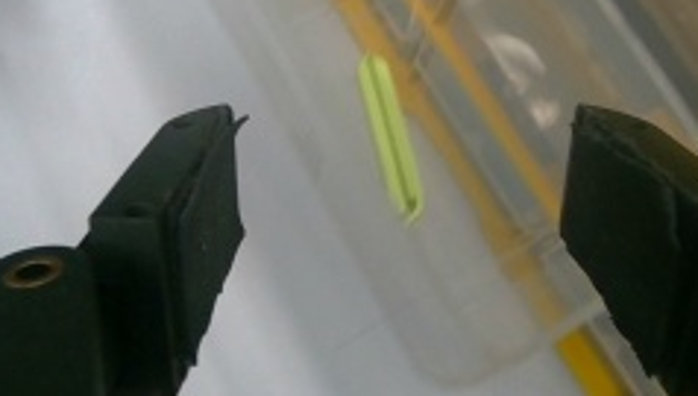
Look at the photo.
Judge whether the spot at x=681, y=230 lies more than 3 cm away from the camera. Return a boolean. True
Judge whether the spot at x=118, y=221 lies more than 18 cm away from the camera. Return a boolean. False
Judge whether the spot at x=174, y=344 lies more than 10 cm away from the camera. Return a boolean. False
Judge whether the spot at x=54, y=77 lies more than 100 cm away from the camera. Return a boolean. False
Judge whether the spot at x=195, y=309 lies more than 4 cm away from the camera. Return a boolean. True
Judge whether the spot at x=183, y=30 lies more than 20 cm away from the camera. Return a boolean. True
